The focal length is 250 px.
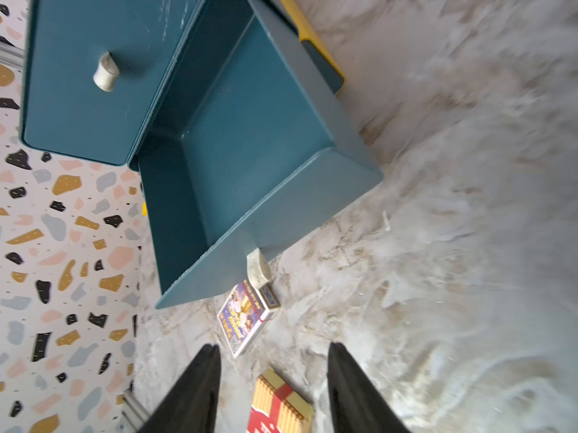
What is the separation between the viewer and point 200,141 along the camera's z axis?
27.7 cm

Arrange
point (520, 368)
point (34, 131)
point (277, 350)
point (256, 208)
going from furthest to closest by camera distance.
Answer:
point (277, 350), point (34, 131), point (520, 368), point (256, 208)

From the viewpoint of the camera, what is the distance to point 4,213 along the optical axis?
0.483m

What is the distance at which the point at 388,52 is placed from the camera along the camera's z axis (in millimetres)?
230

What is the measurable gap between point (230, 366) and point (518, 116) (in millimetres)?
376

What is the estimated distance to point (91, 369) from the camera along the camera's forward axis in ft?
1.819

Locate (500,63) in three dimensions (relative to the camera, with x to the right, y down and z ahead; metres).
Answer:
(0.144, -0.098, 0.177)

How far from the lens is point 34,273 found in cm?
50.5

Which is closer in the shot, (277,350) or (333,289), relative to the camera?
(333,289)

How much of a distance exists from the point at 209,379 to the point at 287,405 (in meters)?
0.203

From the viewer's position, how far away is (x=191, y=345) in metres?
0.401

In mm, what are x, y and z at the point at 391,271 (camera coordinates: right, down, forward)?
(84, 43, 209)

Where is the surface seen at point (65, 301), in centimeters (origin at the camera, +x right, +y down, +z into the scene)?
(-51.9, 18.5, 53.7)

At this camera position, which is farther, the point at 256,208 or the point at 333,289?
the point at 333,289

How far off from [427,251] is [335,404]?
0.472 ft

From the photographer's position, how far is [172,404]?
6.4 cm

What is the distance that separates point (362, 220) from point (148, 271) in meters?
0.527

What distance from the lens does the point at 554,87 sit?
6.27 inches

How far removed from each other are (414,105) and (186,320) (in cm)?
43.6

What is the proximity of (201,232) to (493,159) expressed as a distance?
0.251m

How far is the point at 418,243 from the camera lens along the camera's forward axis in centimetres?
19.8

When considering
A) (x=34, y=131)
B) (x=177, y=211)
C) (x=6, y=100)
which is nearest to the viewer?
(x=34, y=131)

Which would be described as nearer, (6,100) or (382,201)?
(382,201)
